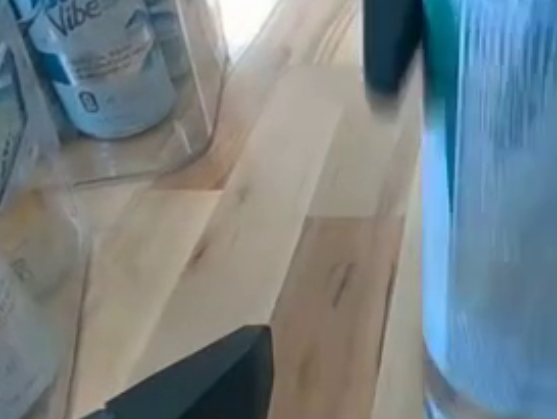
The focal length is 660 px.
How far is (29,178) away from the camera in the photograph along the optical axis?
0.27 m

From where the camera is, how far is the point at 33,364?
0.760 ft

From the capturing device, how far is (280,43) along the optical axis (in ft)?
1.39

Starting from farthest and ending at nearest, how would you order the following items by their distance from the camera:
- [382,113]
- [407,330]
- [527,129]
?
1. [382,113]
2. [407,330]
3. [527,129]

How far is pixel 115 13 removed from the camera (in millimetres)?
329

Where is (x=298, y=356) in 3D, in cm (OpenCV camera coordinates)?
(0.8, 5.1, 22.8)

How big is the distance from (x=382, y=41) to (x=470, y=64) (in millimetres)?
20

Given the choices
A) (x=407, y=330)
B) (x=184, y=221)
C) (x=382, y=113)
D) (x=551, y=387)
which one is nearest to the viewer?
(x=551, y=387)

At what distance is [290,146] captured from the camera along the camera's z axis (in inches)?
13.02

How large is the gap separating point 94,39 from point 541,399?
10.70 inches

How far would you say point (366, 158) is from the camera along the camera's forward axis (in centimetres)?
31.0

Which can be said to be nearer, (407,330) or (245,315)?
(407,330)

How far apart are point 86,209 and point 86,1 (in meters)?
0.09

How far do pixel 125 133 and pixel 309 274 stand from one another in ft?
0.49

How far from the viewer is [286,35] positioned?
431mm

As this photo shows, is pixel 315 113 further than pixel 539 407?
Yes

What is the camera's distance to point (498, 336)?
0.385 ft

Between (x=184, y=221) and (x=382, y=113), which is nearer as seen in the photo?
(x=184, y=221)

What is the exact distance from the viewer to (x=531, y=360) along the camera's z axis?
118 mm

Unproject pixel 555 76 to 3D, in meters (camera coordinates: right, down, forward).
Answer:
(0.036, -0.017, 0.082)

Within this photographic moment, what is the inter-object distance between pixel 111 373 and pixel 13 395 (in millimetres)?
32

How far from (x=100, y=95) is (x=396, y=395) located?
217mm

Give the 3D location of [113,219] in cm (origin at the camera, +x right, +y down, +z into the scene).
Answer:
(-7.2, 0.5, 31.5)
